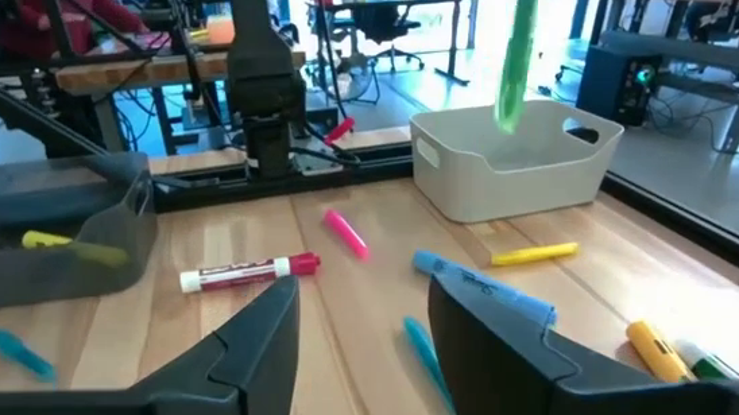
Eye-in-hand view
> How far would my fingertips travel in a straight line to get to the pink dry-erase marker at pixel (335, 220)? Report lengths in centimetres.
34.9 centimetres
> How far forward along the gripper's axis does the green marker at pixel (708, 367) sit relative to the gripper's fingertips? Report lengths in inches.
4.9 inches
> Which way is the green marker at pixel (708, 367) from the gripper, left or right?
right
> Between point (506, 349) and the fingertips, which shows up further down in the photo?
point (506, 349)
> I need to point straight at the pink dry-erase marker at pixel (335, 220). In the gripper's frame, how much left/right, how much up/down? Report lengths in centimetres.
left: 0.6 centimetres / down: 10.3 centimetres
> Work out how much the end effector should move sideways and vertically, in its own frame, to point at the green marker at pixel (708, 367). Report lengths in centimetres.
right: 22.2 centimetres / down: 12.1 centimetres
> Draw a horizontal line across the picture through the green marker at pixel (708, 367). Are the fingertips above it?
yes
